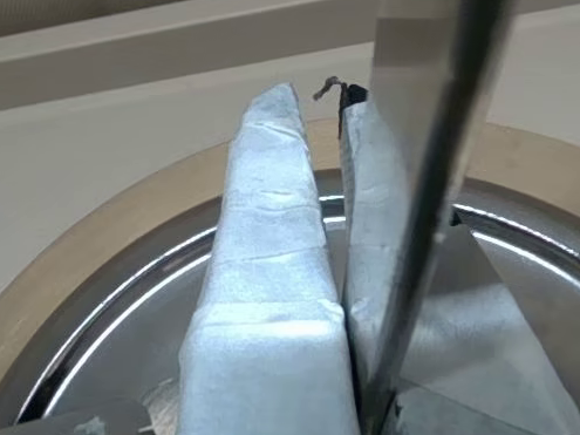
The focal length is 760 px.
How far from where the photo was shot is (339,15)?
285 millimetres

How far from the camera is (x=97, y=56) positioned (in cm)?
28.3

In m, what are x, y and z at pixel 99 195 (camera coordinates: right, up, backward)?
(-0.070, 0.008, -0.277)

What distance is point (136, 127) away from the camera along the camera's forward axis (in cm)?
28.9

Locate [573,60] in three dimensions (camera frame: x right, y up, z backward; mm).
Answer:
(107, 60, -285)

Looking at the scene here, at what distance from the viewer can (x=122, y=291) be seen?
25.1 cm

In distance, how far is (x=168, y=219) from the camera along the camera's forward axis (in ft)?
0.853

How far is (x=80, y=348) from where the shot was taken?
0.242 meters

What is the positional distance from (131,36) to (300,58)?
0.066 m

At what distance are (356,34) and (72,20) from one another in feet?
0.391

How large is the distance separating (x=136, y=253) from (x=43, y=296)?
0.108ft

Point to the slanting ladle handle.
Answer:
(450, 70)

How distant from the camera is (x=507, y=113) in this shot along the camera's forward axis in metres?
0.278

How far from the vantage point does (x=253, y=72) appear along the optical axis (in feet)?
0.972
